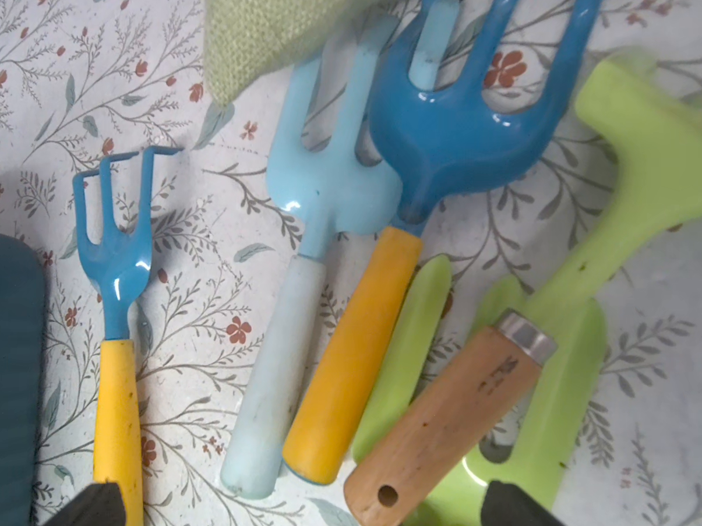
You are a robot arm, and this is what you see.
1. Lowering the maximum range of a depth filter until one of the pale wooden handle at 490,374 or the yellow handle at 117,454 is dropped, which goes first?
the yellow handle
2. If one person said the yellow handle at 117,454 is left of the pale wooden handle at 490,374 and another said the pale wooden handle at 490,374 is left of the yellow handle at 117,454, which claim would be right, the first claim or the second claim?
the first claim
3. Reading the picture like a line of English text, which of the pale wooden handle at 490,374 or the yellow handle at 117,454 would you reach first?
the yellow handle
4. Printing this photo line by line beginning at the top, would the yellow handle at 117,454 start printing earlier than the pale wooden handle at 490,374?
no
